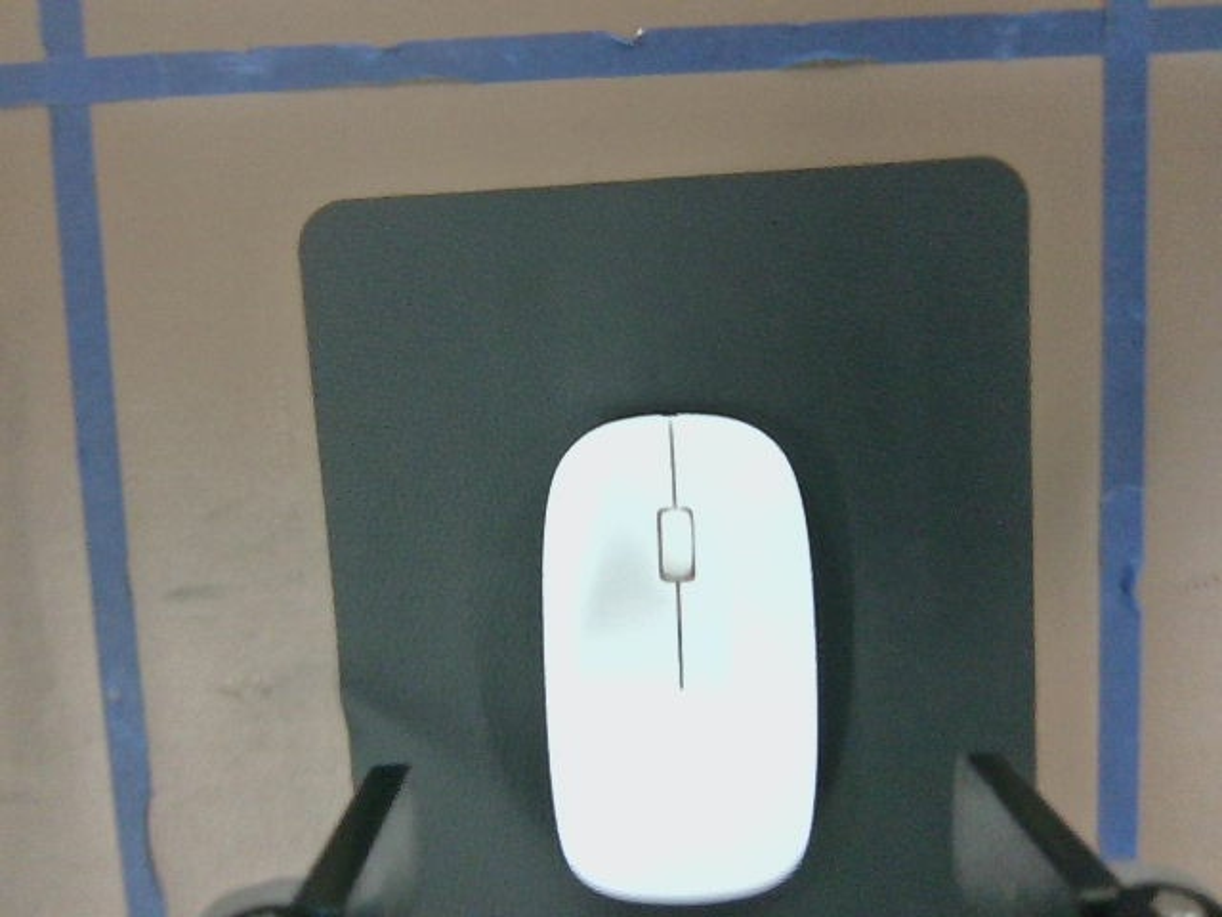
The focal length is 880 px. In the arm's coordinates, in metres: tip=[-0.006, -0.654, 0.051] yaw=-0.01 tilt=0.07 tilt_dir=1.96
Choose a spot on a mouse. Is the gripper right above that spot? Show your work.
Mouse: at (680, 669)
Going straight down, the gripper lands at: (676, 730)
Error right in the image ≈ 0.001 m
Error up in the image ≈ 0.013 m
Image right, in the arm's axes = (cos(yaw), sin(yaw)) = (cos(-0.01), sin(-0.01)) = (1.000, -0.010)
Image up, in the arm's axes = (-sin(yaw), cos(yaw)) = (0.010, 1.000)
Move = error right × image right + error up × image up = 0.001 × (1.000, -0.010) + 0.013 × (0.010, 1.000) = (0.001, 0.013) m
Goal = tip + move = (-0.006, -0.654) + (0.001, 0.013) = (-0.005, -0.641) m
Distance to move = √(0.001² + 0.013²) = 0.013 m
Lined up (within 0.02 m)? 0.013 < 0.02, so yes
